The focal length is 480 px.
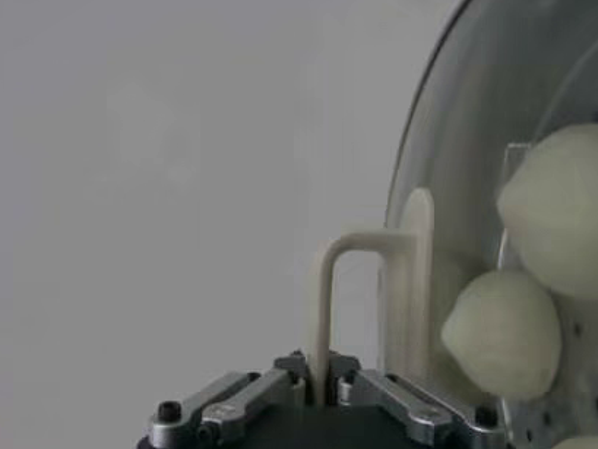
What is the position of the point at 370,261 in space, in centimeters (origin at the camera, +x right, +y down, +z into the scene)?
(7.9, 4.0, 52.7)

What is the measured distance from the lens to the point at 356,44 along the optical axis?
51.8 centimetres

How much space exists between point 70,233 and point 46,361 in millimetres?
138

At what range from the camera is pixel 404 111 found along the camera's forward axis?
0.519 meters

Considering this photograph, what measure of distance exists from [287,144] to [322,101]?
0.058 m

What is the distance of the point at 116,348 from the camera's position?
504 mm

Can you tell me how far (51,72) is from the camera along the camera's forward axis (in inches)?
19.98

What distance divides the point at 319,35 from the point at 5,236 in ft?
1.293

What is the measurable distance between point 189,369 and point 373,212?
0.259m

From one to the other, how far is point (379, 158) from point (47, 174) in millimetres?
353

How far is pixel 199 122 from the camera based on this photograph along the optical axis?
51.2 centimetres

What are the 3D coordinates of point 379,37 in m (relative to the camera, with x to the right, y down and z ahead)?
(0.086, -0.199, 0.519)

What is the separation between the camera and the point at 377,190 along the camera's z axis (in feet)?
1.708

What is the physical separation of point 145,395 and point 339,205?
29.0cm

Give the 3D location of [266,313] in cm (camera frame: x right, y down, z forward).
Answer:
(-3.4, 9.6, 51.4)

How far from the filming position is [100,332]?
504 mm

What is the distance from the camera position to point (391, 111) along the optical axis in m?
0.519

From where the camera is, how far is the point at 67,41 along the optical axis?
1.664ft
